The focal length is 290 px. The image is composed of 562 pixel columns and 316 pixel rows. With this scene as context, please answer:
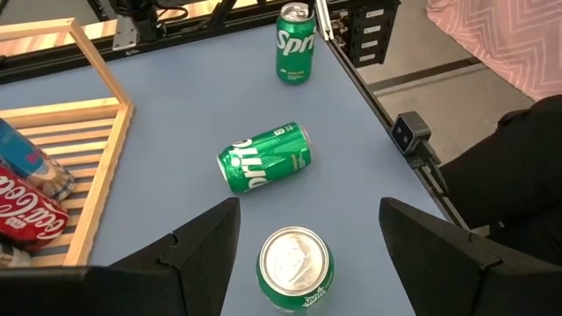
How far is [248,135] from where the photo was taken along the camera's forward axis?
1.559 feet

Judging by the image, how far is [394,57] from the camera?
2.077 m

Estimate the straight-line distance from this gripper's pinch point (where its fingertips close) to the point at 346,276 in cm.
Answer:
26.1

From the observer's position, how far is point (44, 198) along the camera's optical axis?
1.160ft

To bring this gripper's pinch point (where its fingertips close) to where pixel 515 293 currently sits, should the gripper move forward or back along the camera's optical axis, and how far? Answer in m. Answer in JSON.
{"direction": "back", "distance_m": 0.059}

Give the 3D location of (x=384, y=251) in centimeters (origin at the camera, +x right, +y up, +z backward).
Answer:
(12.4, -11.2, -34.9)

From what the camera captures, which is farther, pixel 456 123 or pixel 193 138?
pixel 456 123

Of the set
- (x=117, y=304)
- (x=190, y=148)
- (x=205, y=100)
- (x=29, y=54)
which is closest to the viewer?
(x=117, y=304)

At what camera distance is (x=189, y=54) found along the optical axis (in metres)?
0.631

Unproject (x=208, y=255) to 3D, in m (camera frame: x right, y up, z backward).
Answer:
(-0.020, -0.025, -0.074)

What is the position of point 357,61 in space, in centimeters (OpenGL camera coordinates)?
(22.9, 30.8, -87.4)

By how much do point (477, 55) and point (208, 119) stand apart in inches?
91.08

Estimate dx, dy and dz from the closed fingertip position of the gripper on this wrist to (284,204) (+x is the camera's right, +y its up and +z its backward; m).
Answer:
(-0.008, -0.041, -0.285)

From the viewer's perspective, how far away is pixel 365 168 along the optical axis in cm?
42.3

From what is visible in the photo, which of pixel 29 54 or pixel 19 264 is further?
pixel 29 54

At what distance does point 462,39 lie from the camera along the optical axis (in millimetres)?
2143

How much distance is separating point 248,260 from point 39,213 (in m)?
0.262

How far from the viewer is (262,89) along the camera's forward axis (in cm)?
54.4

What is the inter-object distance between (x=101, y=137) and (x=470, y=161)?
2.379ft

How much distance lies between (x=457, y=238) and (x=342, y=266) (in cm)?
29.2

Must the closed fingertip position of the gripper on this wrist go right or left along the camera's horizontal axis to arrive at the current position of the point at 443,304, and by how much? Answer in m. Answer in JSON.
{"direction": "right", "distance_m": 0.030}

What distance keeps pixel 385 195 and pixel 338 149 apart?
101mm

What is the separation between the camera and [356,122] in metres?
0.480

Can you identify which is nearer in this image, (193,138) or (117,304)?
(117,304)

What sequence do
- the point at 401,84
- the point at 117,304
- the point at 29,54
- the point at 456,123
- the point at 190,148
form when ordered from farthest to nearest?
the point at 401,84, the point at 456,123, the point at 29,54, the point at 190,148, the point at 117,304

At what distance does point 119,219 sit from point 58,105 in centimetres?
27.6

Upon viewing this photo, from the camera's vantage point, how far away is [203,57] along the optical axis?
0.621 metres
